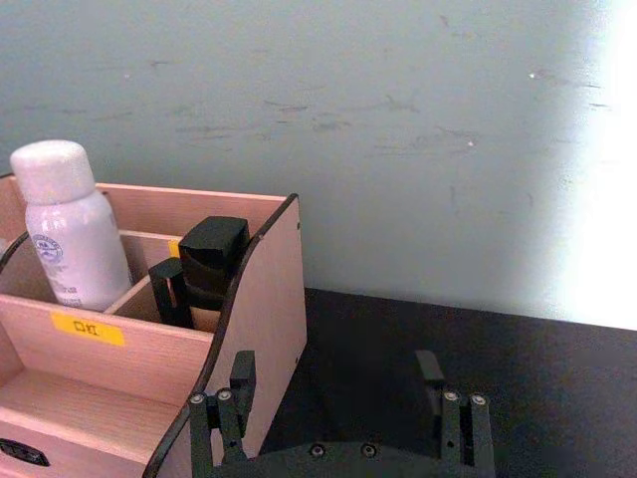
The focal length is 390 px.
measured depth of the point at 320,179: 36.8 cm
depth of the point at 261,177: 38.3 cm
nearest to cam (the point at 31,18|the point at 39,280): The point at 39,280
